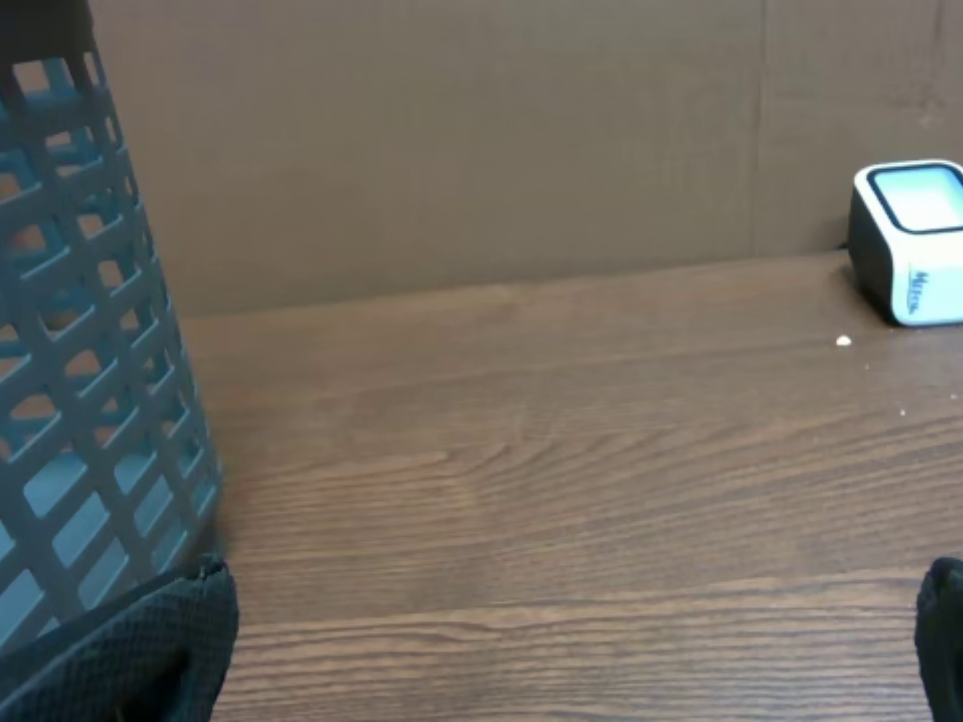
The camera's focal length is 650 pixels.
what sideways move puts the gripper in line with the large grey plastic basket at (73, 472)? [centimetres] For the large grey plastic basket: 18.1 centimetres left.
What is the projected distance from the fingertips to the large grey plastic basket along the approach direction? [centimetres] Close to 12.4 centimetres.
